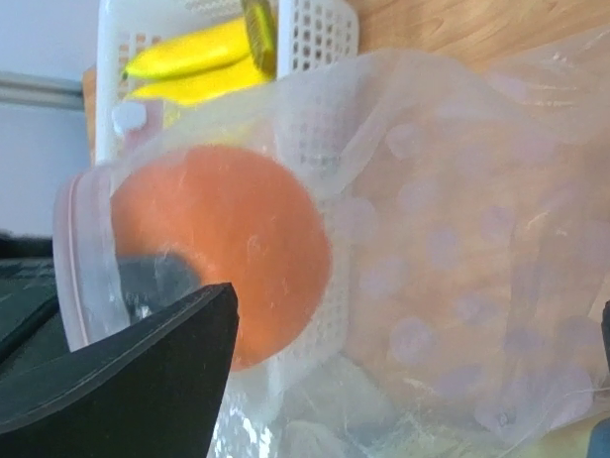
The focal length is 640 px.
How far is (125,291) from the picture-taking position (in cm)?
18.4

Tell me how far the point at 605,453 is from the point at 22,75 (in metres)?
0.83

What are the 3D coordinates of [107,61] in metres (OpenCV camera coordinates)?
(-0.163, -0.141, 0.575)

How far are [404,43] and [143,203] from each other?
0.34m

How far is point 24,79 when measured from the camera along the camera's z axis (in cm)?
87.1

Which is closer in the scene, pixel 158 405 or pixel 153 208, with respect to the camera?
pixel 158 405

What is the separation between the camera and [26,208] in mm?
877

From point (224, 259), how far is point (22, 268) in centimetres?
5.3

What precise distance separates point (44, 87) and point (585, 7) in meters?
0.73

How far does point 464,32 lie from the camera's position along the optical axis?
0.43 meters

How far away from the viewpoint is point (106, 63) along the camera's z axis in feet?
1.89

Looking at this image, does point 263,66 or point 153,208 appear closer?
point 153,208

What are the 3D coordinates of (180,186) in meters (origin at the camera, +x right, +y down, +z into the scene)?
(-0.034, -0.012, 0.188)

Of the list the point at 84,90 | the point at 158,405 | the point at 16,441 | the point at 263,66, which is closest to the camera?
the point at 16,441

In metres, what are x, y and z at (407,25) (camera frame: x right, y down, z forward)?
(0.077, -0.152, 0.469)

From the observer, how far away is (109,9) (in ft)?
1.86

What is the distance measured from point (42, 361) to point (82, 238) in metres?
0.04

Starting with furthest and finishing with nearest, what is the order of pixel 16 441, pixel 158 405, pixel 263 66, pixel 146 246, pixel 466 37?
pixel 263 66 > pixel 466 37 > pixel 146 246 > pixel 158 405 > pixel 16 441

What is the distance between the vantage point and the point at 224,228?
18.8 centimetres

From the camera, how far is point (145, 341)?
114 mm

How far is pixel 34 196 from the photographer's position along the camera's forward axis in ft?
2.90

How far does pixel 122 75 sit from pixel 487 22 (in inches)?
12.64

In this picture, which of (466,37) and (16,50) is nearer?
(466,37)
